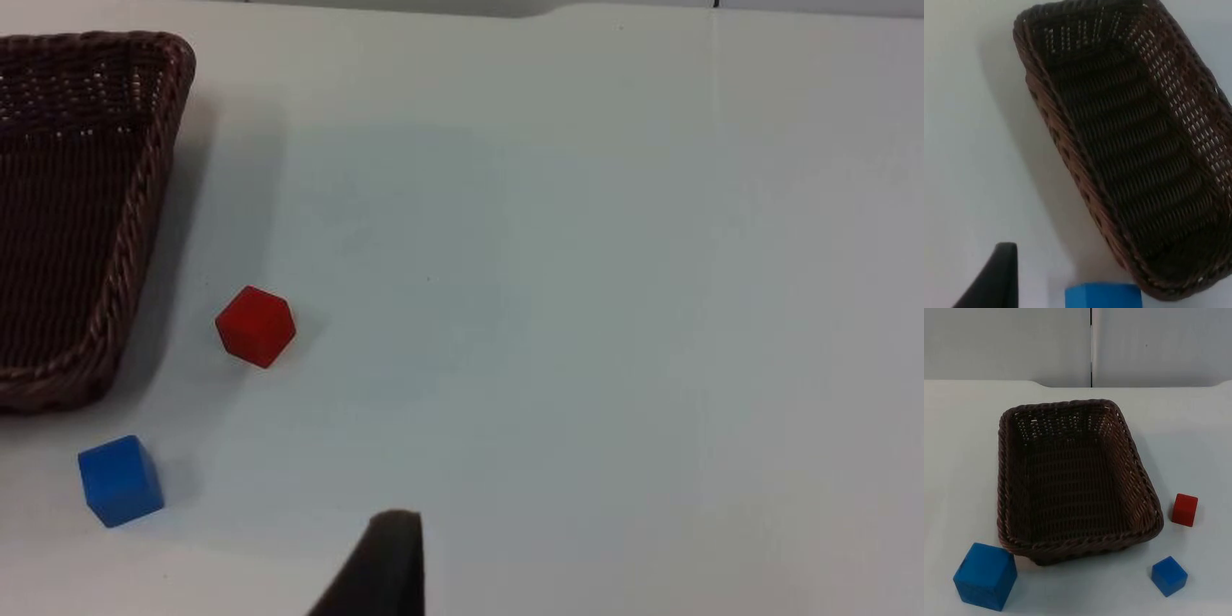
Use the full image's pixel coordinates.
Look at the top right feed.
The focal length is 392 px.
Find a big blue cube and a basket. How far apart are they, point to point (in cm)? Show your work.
Big blue cube: at (1102, 297), depth ≈ 31.6 cm
Basket: at (1061, 131), depth ≈ 37.2 cm
Offset in the image plane ≈ 13.9 cm
Depth offset = 37.2 - 31.6 = 5.6 cm
Total distance = √(offset in the image plane² + depth offset²) = √(13.9² + 5.6²) = 15.0 cm
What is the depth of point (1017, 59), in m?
0.454
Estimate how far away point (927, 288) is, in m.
0.331
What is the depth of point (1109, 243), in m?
0.362
